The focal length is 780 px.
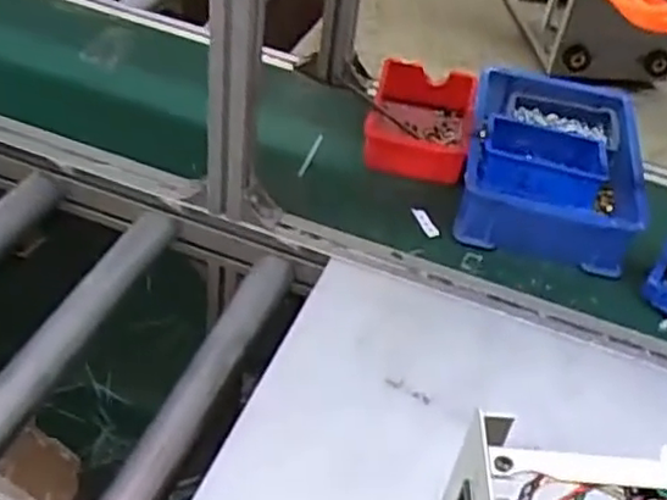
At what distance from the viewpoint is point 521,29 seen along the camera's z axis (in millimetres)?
1321

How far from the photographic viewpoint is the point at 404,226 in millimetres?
926

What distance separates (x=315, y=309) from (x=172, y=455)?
8.20 inches

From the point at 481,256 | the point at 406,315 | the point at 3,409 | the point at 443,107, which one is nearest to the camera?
the point at 3,409

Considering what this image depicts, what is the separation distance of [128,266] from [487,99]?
515 mm

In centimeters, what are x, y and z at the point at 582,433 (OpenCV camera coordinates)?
(23.4, 17.2, 72.5)

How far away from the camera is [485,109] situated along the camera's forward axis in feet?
3.368

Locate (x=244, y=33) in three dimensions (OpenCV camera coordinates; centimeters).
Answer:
(-8.5, -20.7, 75.1)

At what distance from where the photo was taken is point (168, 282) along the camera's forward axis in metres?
1.890

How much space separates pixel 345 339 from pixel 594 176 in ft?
1.221

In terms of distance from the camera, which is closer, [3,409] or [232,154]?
[3,409]

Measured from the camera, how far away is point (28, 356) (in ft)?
2.403

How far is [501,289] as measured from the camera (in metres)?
0.870

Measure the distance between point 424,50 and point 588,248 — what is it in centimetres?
58.9

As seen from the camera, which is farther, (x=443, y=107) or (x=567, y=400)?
(x=443, y=107)

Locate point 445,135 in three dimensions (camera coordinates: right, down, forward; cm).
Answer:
(15.5, -15.8, 107.4)

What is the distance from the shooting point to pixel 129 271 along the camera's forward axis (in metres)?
0.844

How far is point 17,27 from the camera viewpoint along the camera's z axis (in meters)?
1.166

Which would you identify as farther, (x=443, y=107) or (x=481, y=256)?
(x=443, y=107)

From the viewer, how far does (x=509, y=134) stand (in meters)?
0.968

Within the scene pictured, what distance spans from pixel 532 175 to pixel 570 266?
0.116m

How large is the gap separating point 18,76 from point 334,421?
2.283 feet

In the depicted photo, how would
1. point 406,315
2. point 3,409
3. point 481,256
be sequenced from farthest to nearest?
point 481,256
point 406,315
point 3,409
